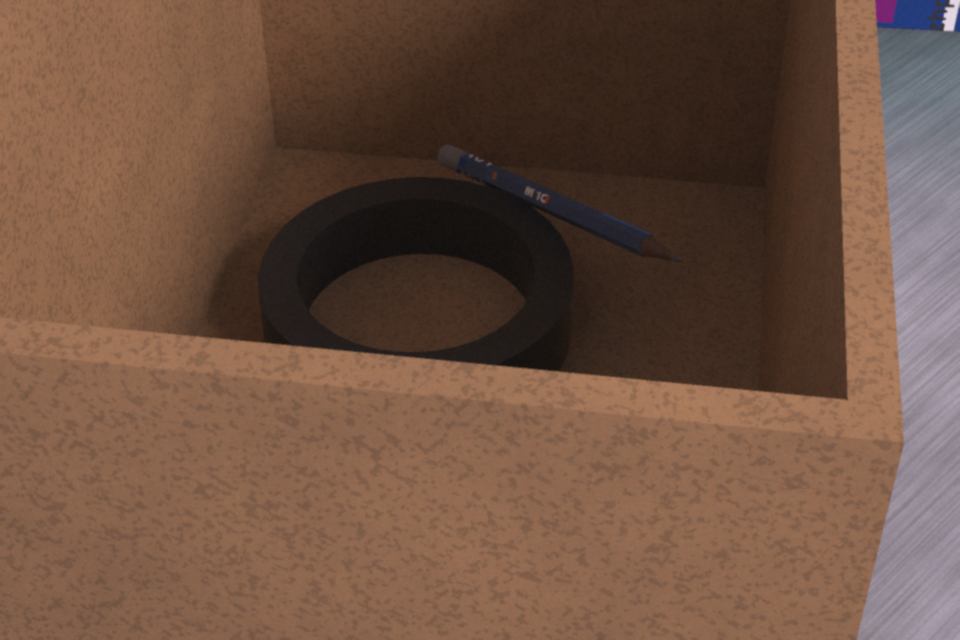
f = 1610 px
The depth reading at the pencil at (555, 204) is 53 cm.
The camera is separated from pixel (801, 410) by 26 cm.
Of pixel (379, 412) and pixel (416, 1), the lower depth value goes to pixel (379, 412).
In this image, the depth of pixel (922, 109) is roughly 63 cm.
